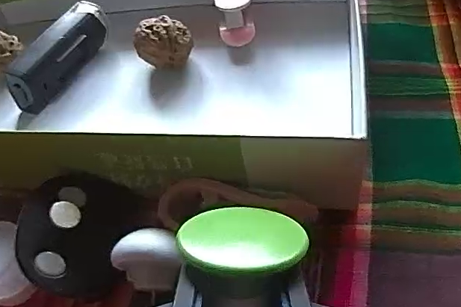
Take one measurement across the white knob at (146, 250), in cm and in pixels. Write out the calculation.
Real span ≈ 1.9 cm
Edge pixels: (146, 228), (146, 291)
Apparent span = 291 − 228 = 63 px
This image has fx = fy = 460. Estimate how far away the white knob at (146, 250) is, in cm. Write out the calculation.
Distance from the camera = focal length × real span ÷ apparent span = 460 × 1.9 ÷ 63 = 13.9 cm
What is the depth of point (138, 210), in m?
0.155
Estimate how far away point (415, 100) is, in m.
0.191
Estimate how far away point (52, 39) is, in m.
0.217
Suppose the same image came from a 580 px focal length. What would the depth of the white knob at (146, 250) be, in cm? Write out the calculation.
Distance from the camera = focal length × real span ÷ apparent span = 580 × 1.9 ÷ 63 = 17.5 cm
